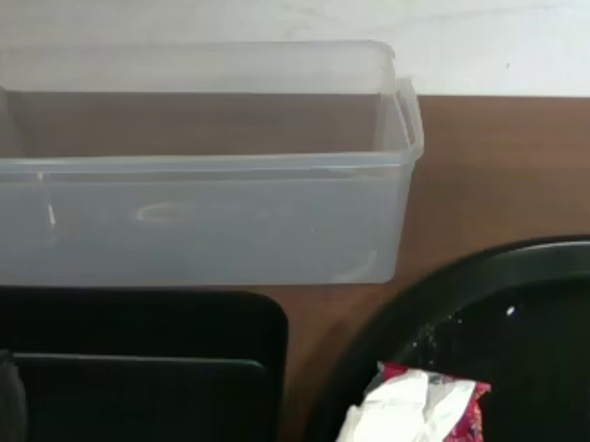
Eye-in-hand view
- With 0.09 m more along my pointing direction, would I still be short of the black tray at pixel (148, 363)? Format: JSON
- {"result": true}
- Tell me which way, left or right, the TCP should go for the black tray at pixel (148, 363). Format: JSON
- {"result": "left"}
